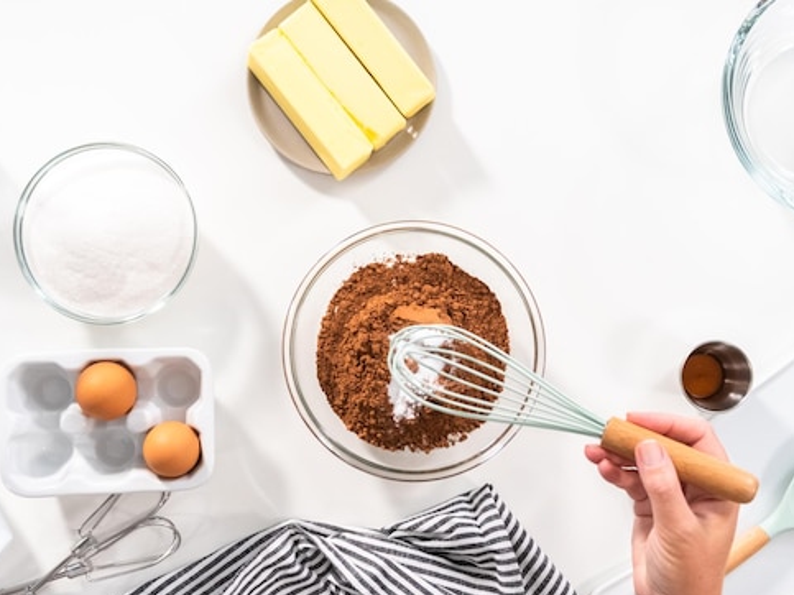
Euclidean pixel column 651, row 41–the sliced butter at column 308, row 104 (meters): 0.28
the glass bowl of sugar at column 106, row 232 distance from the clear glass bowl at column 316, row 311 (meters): 0.17
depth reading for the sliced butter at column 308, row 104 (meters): 1.04
